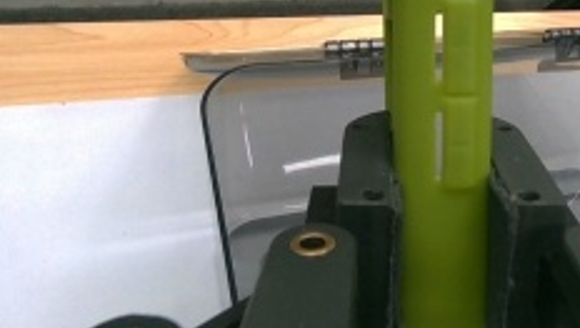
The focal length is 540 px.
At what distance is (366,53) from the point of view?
20.6 centimetres

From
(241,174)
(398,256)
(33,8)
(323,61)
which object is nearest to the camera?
(398,256)

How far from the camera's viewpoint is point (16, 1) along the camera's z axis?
1341 millimetres

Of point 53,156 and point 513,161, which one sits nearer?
point 513,161

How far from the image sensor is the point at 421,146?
0.277 feet

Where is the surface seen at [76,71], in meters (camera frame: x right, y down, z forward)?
(-0.130, -0.058, 0.355)

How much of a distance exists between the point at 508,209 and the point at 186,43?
0.333m

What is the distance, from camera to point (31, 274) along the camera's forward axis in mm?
249

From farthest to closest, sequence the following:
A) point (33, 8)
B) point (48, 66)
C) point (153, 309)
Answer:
point (33, 8) → point (48, 66) → point (153, 309)

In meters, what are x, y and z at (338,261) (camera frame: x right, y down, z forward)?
(0.007, 0.012, 0.070)

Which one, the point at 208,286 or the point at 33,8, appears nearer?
the point at 208,286

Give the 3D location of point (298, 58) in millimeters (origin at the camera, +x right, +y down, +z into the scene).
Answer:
(4, -40, 204)

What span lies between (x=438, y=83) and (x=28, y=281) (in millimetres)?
220

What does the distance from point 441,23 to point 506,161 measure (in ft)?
0.084

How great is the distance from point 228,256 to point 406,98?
0.169 metres

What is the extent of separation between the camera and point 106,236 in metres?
0.262

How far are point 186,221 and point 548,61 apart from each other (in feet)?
0.605

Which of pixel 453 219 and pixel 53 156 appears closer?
pixel 453 219

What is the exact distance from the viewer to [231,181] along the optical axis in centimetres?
28.5

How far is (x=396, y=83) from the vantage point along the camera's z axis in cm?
8.5

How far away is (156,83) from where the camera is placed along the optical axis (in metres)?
0.353

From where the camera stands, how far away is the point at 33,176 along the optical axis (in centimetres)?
28.1

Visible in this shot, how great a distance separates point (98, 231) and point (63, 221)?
17mm
